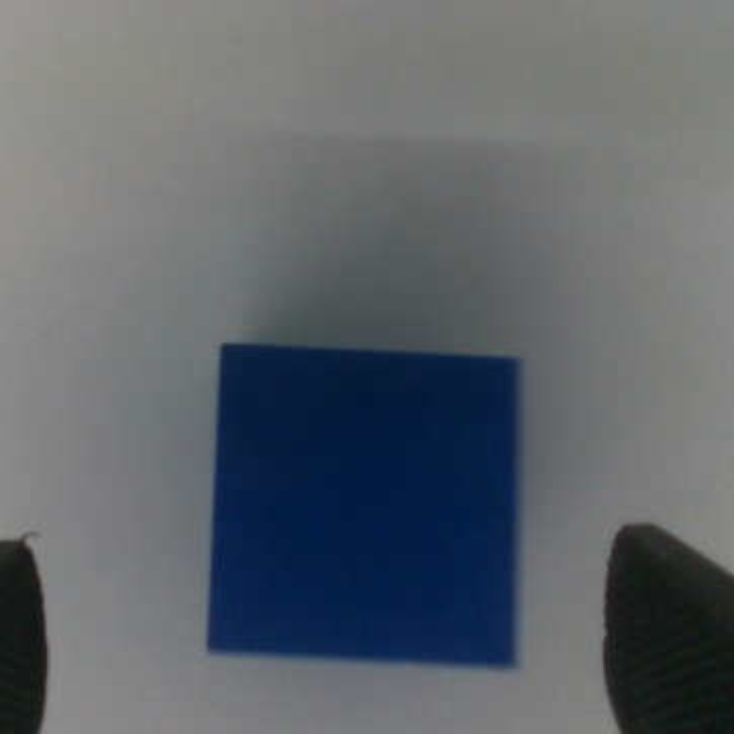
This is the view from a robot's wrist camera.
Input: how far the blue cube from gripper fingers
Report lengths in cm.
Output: Roughly 4.6 cm
